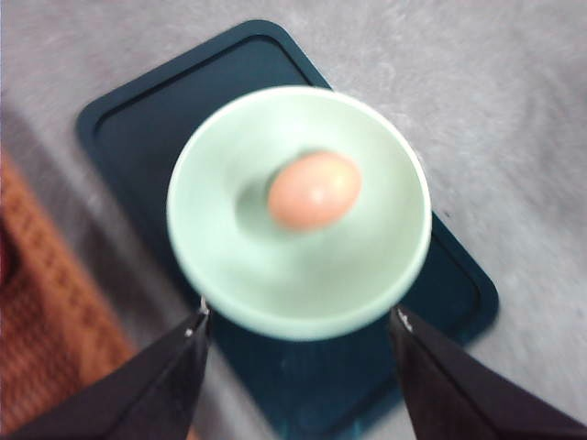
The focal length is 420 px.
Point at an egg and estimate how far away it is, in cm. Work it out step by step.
Location: (316, 188)
Edge pixels: (271, 213), (358, 169)
Apparent size = √((358 − 271)² + (213 − 169)²) = 97 px
Real size ≈ 6.2 cm
Depth = focal length × real size ÷ apparent size = 420 × 6.2 ÷ 97 = 26.8 cm
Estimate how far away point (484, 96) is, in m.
0.320
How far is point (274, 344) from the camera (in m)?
0.253
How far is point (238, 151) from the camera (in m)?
0.252
